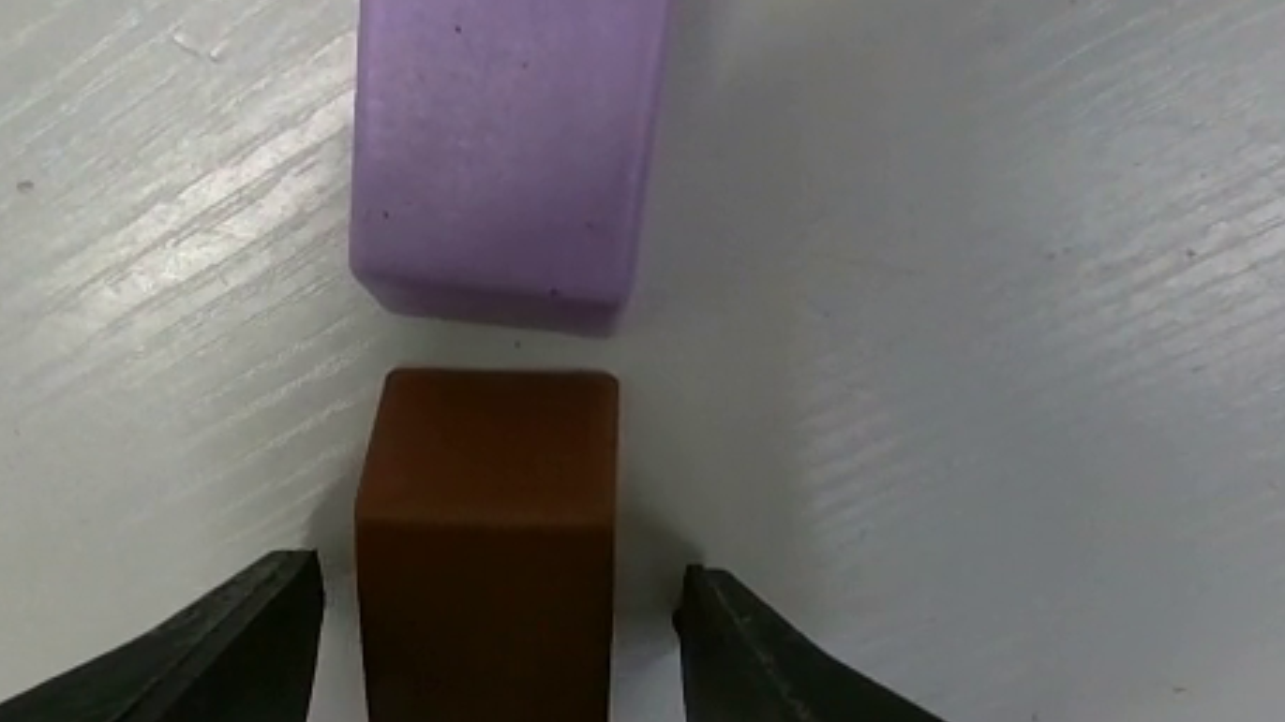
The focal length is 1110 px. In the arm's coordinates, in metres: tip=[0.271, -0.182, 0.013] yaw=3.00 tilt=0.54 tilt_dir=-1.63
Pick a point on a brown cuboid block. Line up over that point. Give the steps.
Brown cuboid block: at (490, 515)
Spot straight below the gripper: (491, 585)
Gap right in the picture ≈ 0.001 m
Gap up in the picture ≈ 0.019 m
Picture right, in the arm's axes = (cos(yaw), sin(yaw)) = (cos(3.00), sin(3.00)) = (-0.990, 0.141)
Picture up, in the arm's axes = (-sin(yaw), cos(yaw)) = (-0.141, -0.990)
Move = gap right × picture right + gap up × picture up = 0.001 × (-0.990, 0.141) + 0.019 × (-0.141, -0.990) = (-0.004, -0.019) m
Target = tip + move = (0.271, -0.182) + (-0.004, -0.019) = (0.267, -0.201) m
Distance to move = √((-0.004)² + (-0.019)²) = 0.019 m
Lined up before the move (within 0.02 m)? 0.019 < 0.02, so yes
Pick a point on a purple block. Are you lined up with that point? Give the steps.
Purple block: at (510, 88)
Spot straight below the gripper: (491, 585)
Gap right in the picture ≈ 0.004 m
Gap up in the picture ≈ 0.064 m
Picture right, in the arm's axes = (cos(yaw), sin(yaw)) = (cos(3.00), sin(3.00)) = (-0.990, 0.141)
Picture up, in the arm's axes = (-sin(yaw), cos(yaw)) = (-0.141, -0.990)
Move = gap right × picture right + gap up × picture up = 0.004 × (-0.990, 0.141) + 0.064 × (-0.141, -0.990) = (-0.013, -0.063) m
Target = tip + move = (0.271, -0.182) + (-0.013, -0.063) = (0.258, -0.245) m
Distance to move = √((-0.013)² + (-0.063)²) = 0.064 m
Lined up (within 0.02 m)? 0.064 ≥ 0.02, so no
